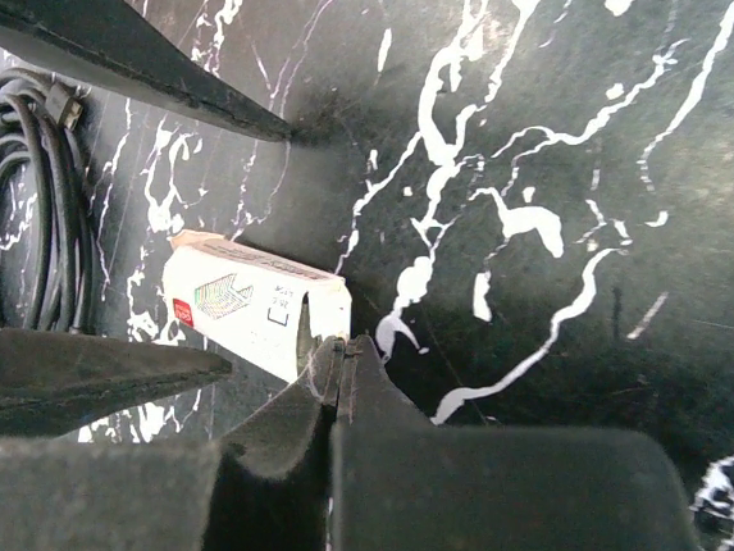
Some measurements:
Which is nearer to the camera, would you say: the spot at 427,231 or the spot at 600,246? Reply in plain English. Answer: That would be the spot at 600,246.
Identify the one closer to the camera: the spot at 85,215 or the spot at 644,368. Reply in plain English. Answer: The spot at 644,368, I think.
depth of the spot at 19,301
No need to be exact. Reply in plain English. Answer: 12 in.
